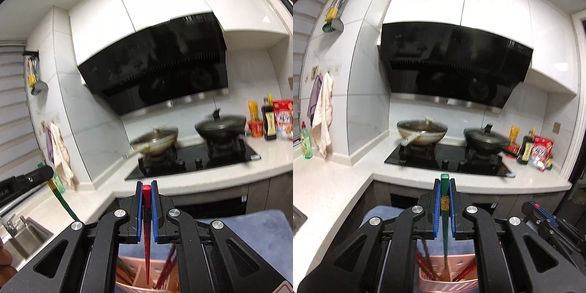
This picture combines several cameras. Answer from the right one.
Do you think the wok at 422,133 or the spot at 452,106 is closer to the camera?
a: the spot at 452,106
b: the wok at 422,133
b

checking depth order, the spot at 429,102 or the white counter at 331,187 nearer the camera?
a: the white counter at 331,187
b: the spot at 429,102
a

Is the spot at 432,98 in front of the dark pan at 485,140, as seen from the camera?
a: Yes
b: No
b

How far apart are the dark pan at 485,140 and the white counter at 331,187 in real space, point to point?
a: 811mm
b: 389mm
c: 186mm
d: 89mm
a

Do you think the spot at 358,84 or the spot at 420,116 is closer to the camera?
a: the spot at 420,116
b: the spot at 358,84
b

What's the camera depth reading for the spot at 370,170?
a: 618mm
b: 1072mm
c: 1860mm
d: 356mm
a

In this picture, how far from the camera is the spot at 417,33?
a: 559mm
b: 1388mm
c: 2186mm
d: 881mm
a

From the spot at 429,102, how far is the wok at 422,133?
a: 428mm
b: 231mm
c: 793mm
a

